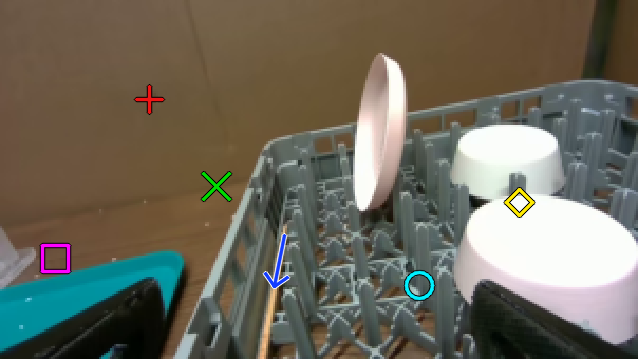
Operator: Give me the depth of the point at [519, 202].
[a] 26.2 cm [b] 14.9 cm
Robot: a
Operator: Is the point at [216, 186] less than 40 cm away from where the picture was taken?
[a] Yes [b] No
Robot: b
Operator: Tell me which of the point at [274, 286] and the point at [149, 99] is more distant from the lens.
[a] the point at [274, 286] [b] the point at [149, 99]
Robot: b
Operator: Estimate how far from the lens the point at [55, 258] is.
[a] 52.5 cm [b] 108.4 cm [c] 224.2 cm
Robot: a
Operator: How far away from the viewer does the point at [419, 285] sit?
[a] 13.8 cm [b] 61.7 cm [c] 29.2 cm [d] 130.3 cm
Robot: c
